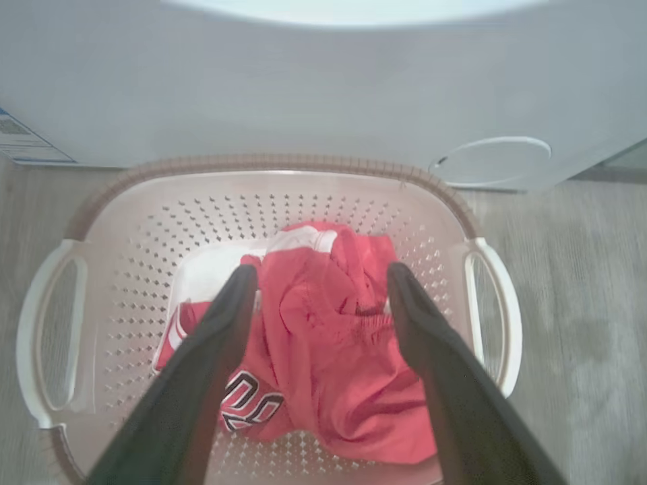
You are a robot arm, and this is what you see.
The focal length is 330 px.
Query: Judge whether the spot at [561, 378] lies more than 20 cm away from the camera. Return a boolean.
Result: true
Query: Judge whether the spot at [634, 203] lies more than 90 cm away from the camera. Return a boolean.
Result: false
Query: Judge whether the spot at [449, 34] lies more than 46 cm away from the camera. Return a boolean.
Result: false
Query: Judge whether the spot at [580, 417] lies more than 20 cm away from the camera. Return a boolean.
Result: true
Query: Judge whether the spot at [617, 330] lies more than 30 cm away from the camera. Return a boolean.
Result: true
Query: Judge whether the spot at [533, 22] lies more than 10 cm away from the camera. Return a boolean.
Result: true
